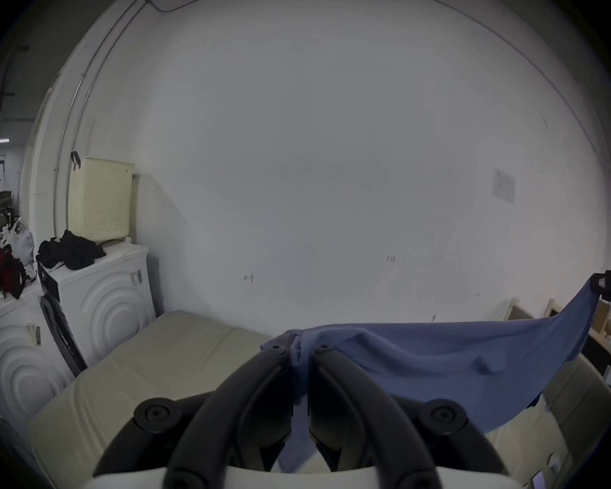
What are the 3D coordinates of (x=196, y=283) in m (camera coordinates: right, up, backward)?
(-0.613, -0.215, -0.978)

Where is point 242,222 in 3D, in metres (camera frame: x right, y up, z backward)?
(-0.294, 0.104, -0.881)

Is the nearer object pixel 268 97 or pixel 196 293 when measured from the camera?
pixel 268 97

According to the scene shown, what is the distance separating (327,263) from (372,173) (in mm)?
445

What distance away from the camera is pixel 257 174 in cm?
83.3

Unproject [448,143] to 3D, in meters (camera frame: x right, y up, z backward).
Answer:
(0.696, 0.497, -0.704)

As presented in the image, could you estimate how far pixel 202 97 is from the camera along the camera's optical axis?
78.3cm

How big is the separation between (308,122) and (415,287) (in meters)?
0.92

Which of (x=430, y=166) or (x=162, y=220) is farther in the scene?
(x=162, y=220)

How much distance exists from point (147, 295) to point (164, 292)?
6.31 inches

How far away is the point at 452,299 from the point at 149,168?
1910mm

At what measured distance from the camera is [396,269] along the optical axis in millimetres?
840

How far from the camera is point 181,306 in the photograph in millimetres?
1031

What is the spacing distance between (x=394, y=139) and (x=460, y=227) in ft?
1.74

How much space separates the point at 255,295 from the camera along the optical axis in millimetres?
944

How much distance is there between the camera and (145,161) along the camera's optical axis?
34.74 inches

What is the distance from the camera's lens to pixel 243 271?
0.93m

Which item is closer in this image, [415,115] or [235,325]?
[415,115]

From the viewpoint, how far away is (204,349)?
672mm

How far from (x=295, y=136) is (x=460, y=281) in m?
1.09

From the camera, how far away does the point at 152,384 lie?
1.344ft
